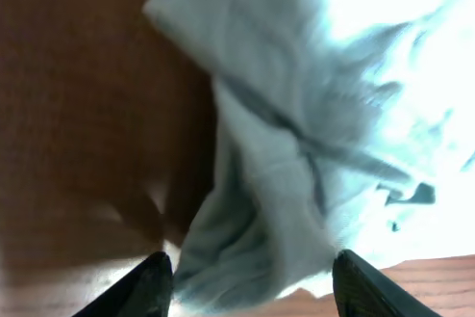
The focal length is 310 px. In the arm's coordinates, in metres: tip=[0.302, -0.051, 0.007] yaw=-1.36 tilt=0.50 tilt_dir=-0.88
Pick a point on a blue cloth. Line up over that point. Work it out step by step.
Blue cloth: pixel (261, 243)
Spot straight below the gripper: (237, 251)
Offset right in the picture: about 0.008 m
Offset up in the picture: about 0.002 m
Picture right, in the arm's axes = (cos(yaw), sin(yaw)) = (cos(-1.36), sin(-1.36)) = (0.209, -0.978)
Picture up, in the arm's axes = (-sin(yaw), cos(yaw)) = (0.978, 0.209)
Move = offset right * picture right + offset up * picture up = 0.008 * (0.209, -0.978) + 0.002 * (0.978, 0.209) = (0.004, -0.007) m
Target = tip + move = (0.302, -0.051) + (0.004, -0.007) = (0.306, -0.058) m
Length of the move = sqrt(0.004^2 + (-0.007)^2) = 0.008 m
Lined up already (within 0.02 m)? 0.008 < 0.02, so yes
